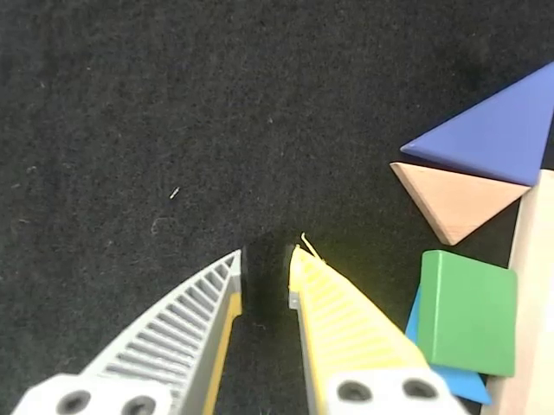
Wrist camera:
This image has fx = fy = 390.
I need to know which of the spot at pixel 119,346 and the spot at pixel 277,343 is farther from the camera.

The spot at pixel 277,343, it's more distant.

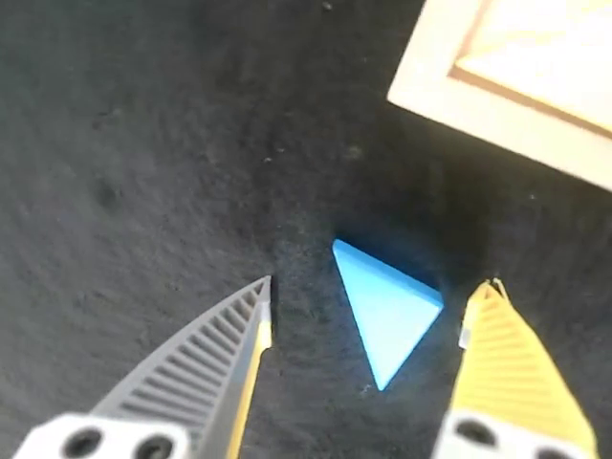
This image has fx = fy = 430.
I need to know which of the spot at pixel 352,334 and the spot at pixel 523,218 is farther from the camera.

The spot at pixel 352,334, it's more distant.

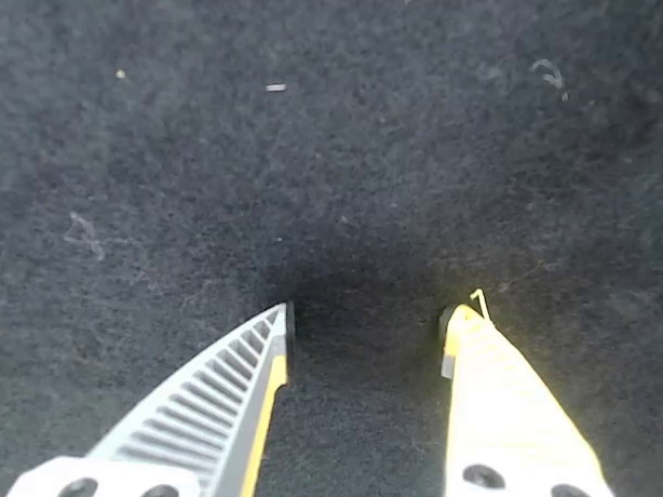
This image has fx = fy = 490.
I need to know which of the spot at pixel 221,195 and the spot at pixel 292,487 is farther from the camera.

The spot at pixel 292,487, it's more distant.

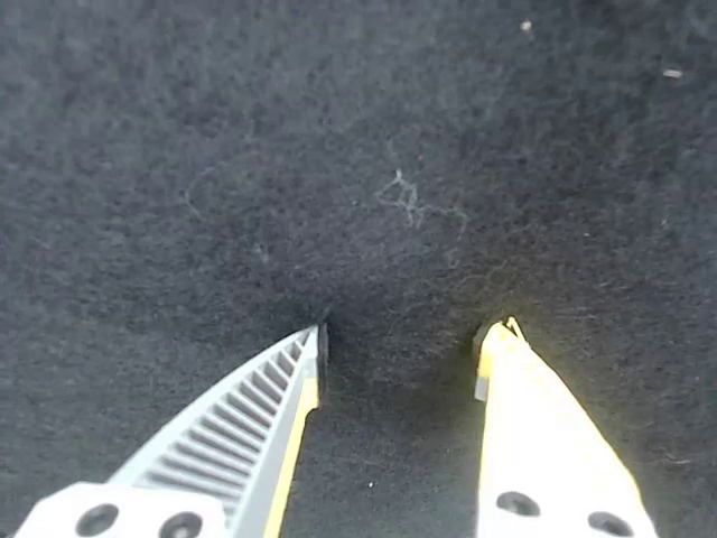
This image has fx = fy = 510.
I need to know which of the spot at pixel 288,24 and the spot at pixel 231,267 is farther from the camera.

The spot at pixel 231,267, it's more distant.

